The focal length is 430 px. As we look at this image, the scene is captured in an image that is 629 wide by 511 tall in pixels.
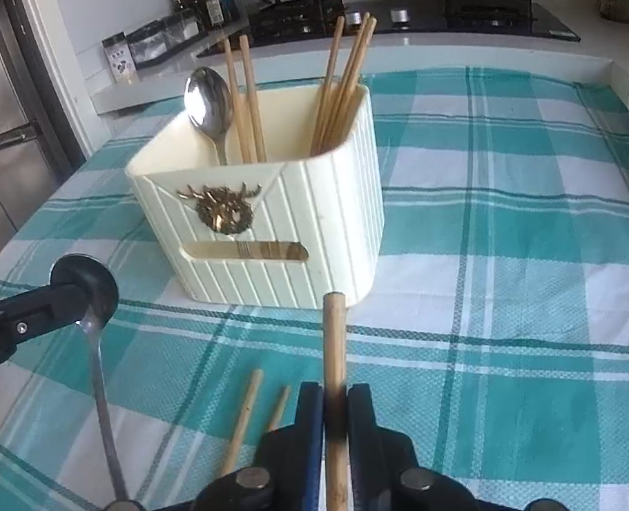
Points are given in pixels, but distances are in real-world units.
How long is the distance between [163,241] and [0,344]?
173mm

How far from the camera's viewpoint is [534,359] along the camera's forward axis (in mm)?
240

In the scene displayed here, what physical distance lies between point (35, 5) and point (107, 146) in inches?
15.13

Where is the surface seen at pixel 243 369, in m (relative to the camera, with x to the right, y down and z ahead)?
(-0.049, 0.078, 0.282)

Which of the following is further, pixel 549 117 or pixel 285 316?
pixel 549 117

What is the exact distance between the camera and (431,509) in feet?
0.202

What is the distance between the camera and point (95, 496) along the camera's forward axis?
22.0 centimetres

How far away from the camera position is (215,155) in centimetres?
35.3

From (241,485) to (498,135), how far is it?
48.1 cm

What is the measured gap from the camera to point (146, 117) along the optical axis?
743 millimetres

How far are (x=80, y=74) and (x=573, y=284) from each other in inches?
38.23

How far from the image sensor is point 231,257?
0.297m

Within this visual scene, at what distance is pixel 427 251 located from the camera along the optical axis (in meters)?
0.331

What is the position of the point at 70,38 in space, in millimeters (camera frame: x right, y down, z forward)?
(-535, -481, 727)

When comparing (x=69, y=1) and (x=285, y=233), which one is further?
(x=69, y=1)

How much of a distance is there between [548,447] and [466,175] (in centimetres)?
27.9

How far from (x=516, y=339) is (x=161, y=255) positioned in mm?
322

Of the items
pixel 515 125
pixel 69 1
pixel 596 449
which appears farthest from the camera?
pixel 69 1

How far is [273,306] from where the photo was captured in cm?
31.8

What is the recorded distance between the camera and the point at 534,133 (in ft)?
1.454

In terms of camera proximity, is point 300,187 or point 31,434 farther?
point 31,434

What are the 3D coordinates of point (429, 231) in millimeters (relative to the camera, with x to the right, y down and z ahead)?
(96, -21, 348)

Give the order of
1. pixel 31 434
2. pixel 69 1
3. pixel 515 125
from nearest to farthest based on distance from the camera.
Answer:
pixel 31 434, pixel 515 125, pixel 69 1
